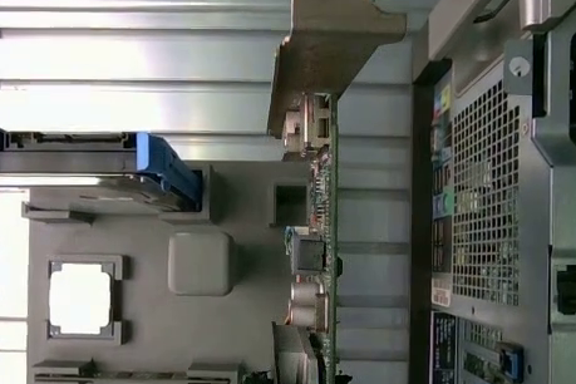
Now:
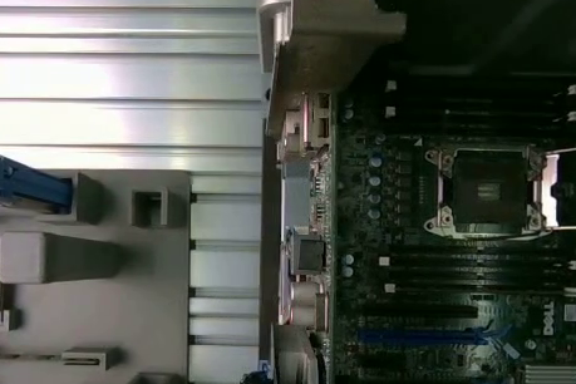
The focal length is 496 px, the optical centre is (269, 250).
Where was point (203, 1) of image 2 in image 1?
out of view
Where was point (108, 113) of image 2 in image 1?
[228, 97]
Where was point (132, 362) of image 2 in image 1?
hidden
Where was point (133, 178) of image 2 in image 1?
[259, 171]
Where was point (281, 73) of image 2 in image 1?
on the gripper
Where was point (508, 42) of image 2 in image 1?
out of view
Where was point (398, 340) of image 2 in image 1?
hidden
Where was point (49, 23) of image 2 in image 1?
out of view
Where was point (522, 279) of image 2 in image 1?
out of view
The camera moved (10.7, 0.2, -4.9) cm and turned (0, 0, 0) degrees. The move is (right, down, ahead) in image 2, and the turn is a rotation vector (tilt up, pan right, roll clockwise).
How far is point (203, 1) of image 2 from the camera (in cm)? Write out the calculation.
In image 1: out of view, so can't triangulate
Depth ≈ 41.9 cm
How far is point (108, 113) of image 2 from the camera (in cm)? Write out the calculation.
In image 1: (228, 97)
Lens distortion: small
Without the rotation = (228, 97) rotated by (0, 0, 0) degrees = (228, 97)
Parallax in x = 228 - 108 = 120 px
Pixels from centre = 228 - 269 = -41 px
Depth = (focal length * move right - pixels from centre * move ahead) / parallax = (496 * 10.7 - (-41) * (-4.9)) / 120 = (5307.2 - 200.9) / 120 = 5106.3 / 120 = 42.6 cm
